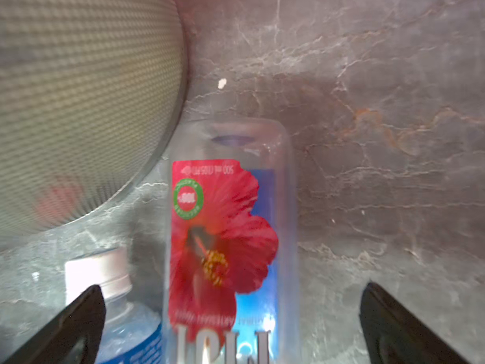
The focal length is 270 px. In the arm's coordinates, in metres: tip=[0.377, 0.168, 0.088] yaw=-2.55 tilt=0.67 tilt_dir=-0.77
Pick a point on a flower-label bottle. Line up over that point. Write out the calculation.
Flower-label bottle: pixel (223, 239)
Where the gripper would land: (234, 295)
Offset right in the picture ≈ -0.004 m
Offset up in the picture ≈ 0.019 m
Picture right, in the arm's axes = (cos(yaw), sin(yaw)) = (cos(-2.55), sin(-2.55)) = (-0.830, -0.558)
Picture up, in the arm's axes = (-sin(yaw), cos(yaw)) = (0.558, -0.830)
Move = offset right × picture right + offset up × picture up = -0.004 × (-0.830, -0.558) + 0.019 × (0.558, -0.830) = (0.014, -0.014) m
Target = tip + move = (0.377, 0.168) + (0.014, -0.014) = (0.391, 0.154) m
Distance to move = √(0.014² + (-0.014)²) = 0.01980 m
Lined up already (within 0.02 m)? 0.01980 < 0.02, so yes
